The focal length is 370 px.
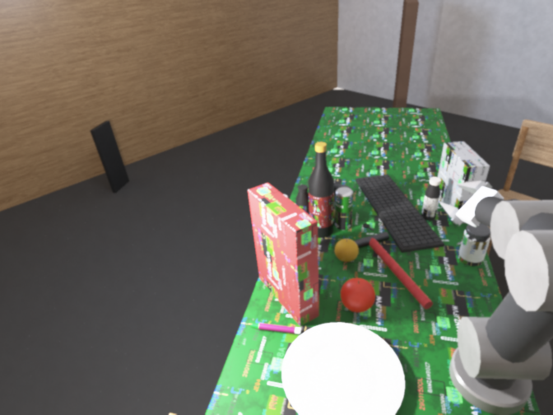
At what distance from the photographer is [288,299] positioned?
902 mm

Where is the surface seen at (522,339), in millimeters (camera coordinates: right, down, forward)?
(385, 207, 581)

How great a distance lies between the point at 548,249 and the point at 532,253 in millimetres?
24

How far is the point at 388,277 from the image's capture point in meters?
1.010

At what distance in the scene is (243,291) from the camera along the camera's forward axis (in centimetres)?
215.6

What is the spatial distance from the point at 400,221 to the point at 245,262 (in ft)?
4.426

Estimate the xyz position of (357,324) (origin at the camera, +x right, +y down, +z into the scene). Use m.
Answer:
(0.194, 0.278, 0.890)

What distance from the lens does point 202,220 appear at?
2783 mm

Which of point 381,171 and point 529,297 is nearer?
point 529,297

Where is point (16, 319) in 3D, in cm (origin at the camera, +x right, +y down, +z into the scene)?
(-146.1, 62.6, 210.7)

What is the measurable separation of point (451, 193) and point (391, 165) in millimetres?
381

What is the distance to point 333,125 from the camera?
6.325 feet

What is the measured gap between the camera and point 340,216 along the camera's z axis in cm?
116.4

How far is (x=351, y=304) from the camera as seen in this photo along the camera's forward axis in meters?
0.882

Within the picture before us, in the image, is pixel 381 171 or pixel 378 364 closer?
pixel 378 364

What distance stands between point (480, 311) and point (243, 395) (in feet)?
1.936

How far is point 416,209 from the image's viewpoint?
4.133 ft

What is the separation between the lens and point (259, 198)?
33.30 inches

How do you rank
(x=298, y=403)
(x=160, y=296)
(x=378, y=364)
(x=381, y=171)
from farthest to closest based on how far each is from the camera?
(x=160, y=296) → (x=381, y=171) → (x=378, y=364) → (x=298, y=403)

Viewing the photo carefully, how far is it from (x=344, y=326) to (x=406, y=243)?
14.31 inches

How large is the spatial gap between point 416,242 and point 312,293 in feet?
1.362

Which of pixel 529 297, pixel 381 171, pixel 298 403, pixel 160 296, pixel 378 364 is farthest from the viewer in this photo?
pixel 160 296

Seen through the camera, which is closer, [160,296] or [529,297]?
[529,297]
